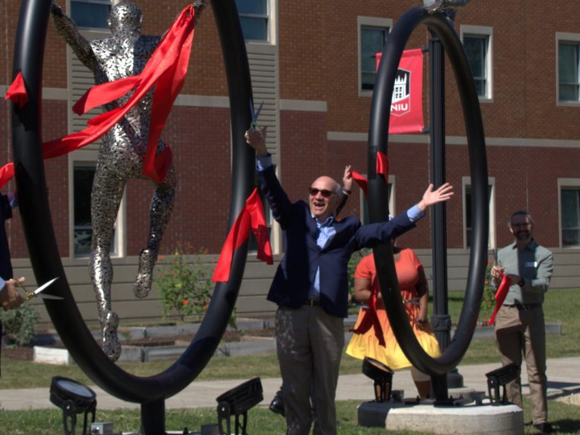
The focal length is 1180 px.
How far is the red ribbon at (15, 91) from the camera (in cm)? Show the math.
Edges: (19, 72), (19, 106)
True span ≈ 16.6 cm
Span in the image = 106 − 72 = 34 px
Depth = focal length × true span / span in the image = 1180 × 16.6 / 34 = 576.1 cm
